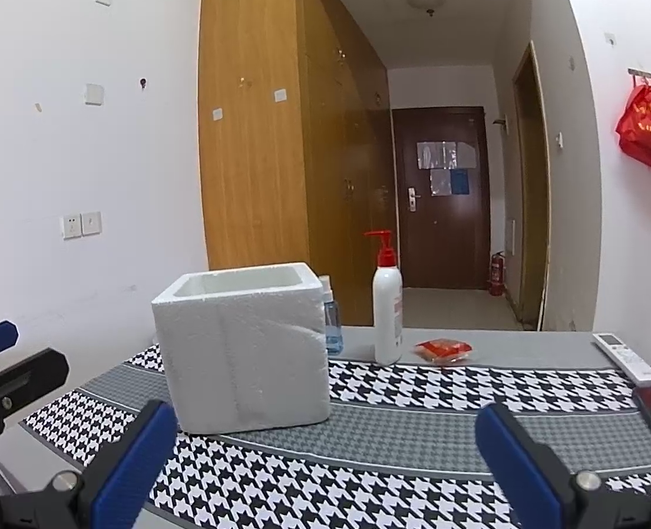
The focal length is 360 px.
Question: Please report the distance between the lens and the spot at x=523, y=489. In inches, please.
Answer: 2.7 in

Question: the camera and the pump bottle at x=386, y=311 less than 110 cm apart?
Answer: Yes

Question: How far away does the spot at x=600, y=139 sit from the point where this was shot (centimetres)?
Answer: 104.7 cm

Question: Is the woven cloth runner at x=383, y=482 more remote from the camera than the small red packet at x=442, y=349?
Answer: No

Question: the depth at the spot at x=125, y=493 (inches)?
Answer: 2.6 in

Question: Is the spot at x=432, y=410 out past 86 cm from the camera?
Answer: No

